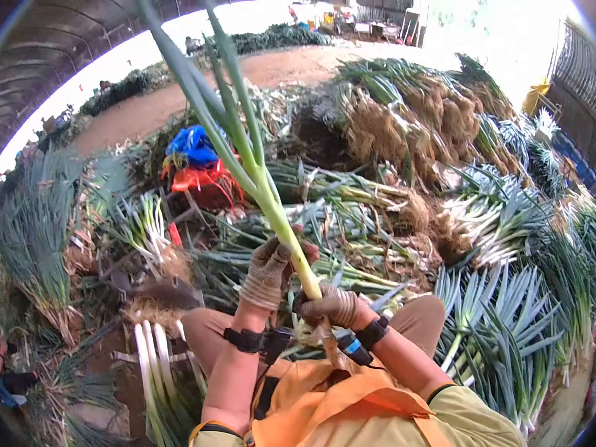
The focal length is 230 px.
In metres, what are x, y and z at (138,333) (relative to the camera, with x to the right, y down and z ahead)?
(-0.588, 0.399, 0.624)

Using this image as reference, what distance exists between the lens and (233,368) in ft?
0.946

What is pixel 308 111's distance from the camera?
78.80 inches

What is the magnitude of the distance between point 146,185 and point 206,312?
138.1 centimetres

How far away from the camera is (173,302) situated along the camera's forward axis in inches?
31.83

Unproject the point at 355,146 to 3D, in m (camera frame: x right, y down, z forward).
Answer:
(0.373, -0.501, 1.409)

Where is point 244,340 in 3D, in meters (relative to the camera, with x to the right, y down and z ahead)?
(-0.082, 0.179, 0.313)

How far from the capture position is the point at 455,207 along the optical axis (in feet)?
3.758

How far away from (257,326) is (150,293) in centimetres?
66.7

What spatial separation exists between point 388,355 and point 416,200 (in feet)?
3.033

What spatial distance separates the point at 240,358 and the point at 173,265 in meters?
0.612

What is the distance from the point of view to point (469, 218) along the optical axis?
1.075 meters

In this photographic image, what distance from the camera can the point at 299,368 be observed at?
45.9 cm

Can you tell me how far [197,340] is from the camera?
1.610ft

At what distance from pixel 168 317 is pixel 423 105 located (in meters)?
2.036

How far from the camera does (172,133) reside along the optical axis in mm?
1489

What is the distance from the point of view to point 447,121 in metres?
1.427
